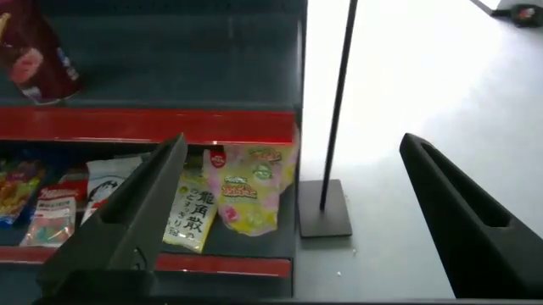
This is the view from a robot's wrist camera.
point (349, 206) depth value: 133.7 cm.
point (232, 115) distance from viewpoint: 30.8 cm.
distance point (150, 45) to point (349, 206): 114.5 cm.
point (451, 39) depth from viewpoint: 218.6 cm.
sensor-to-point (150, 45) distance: 43.2 cm.
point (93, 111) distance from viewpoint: 31.9 cm.
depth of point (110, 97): 32.7 cm.
